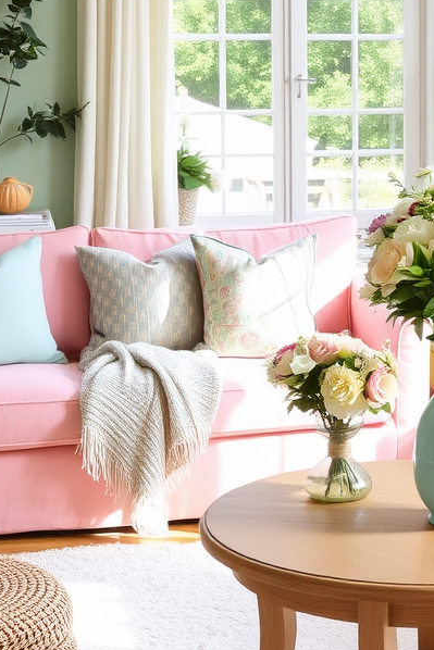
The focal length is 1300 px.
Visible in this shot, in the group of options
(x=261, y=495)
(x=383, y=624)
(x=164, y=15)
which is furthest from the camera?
(x=164, y=15)

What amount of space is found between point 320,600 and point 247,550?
17 centimetres

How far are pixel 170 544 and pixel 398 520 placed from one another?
62.8 inches

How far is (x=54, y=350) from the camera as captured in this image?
4427 millimetres

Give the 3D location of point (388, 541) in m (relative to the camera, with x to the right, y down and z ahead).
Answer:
(0.32, 0.39, 2.44)

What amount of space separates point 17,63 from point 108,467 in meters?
1.98

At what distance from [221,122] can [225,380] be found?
191cm

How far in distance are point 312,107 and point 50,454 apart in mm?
2355

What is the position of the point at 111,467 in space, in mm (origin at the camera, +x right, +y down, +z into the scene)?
(-309, 418, 4000)

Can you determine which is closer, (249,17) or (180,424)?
(180,424)

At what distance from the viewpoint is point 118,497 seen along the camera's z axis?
405cm

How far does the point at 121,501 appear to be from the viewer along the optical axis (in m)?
4.06

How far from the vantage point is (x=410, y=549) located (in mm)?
2388

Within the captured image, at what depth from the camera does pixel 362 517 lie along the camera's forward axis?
2.59m

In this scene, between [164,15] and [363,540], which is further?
[164,15]

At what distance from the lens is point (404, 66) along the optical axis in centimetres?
574

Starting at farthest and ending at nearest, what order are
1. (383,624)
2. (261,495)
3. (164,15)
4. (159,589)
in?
(164,15) > (159,589) > (261,495) > (383,624)

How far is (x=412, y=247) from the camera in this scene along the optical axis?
2.40 metres

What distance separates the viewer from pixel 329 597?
2.28 m

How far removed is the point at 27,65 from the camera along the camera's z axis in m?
5.45

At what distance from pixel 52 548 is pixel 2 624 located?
1.25m

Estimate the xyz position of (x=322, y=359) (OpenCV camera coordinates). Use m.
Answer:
(0.21, 0.07, 2.58)
